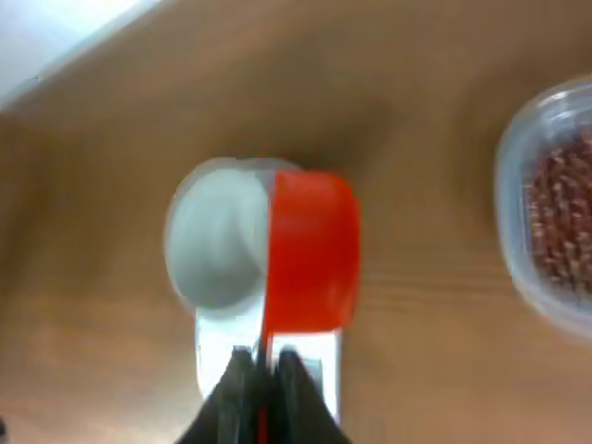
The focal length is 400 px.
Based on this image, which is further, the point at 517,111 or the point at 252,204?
the point at 252,204

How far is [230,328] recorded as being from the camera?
0.376 meters

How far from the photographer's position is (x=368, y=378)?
32.0cm

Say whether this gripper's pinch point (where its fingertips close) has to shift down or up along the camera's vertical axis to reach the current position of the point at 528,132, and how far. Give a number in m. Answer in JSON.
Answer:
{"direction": "up", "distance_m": 0.082}

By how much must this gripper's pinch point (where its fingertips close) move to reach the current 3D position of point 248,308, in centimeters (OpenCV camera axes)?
(-3.0, 3.0, 20.1)

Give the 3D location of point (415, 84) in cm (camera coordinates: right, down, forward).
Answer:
(9.6, -11.2, 33.2)

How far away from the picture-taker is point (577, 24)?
0.276 meters

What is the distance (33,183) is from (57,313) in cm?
26.9

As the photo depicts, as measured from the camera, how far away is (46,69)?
74.0cm

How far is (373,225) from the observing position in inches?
13.19

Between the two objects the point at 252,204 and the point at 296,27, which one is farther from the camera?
the point at 296,27

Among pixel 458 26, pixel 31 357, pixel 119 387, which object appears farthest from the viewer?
pixel 31 357

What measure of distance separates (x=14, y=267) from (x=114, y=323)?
0.355m

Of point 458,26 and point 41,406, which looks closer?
point 458,26

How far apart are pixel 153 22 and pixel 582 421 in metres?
0.635

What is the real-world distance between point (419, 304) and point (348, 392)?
3.71 inches

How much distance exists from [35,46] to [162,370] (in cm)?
61.1

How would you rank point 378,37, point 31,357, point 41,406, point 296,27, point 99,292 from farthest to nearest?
point 31,357, point 41,406, point 99,292, point 296,27, point 378,37

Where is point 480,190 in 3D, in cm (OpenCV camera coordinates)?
(13.1, -2.2, 29.3)

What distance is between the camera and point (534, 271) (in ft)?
0.681

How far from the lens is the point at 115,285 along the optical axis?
526 millimetres

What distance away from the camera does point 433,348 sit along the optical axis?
296mm

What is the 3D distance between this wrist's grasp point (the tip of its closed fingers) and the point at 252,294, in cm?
20.2

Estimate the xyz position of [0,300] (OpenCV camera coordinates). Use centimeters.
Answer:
(-56.7, 15.1, 72.8)

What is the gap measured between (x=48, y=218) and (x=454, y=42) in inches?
26.04

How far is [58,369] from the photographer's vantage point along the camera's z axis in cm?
57.7

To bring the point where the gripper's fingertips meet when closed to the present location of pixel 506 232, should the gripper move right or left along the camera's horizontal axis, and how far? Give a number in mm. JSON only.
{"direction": "right", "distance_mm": 115}
